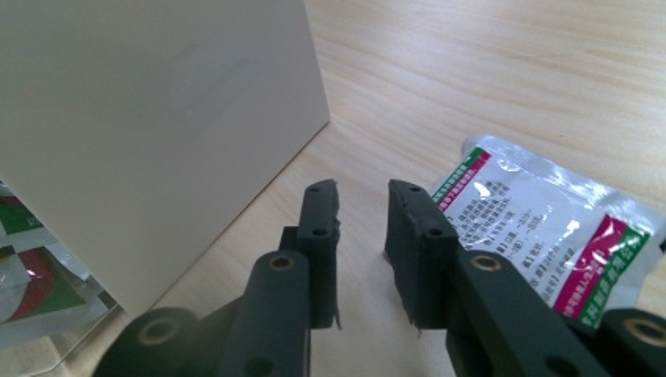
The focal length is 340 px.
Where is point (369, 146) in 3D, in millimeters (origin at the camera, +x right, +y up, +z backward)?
(18, 20, -165)

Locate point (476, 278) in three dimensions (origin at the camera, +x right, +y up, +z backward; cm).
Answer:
(2.8, -1.7, -6.5)

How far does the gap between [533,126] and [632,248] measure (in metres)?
0.06

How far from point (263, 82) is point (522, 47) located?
147 mm

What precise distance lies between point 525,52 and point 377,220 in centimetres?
12.9

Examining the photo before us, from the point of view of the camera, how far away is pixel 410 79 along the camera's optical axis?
18.7 centimetres

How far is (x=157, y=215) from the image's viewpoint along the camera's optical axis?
120 millimetres

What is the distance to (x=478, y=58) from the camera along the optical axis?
18.7 centimetres

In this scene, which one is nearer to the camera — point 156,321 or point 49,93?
point 156,321

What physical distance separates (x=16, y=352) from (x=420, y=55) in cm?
23.6

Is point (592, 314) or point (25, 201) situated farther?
point (592, 314)

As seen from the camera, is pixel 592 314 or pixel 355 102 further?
pixel 355 102

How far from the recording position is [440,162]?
0.15 m

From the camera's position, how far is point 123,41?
8.7 cm

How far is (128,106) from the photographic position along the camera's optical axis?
3.74 inches

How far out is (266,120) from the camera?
0.14 m

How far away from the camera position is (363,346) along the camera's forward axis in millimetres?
117
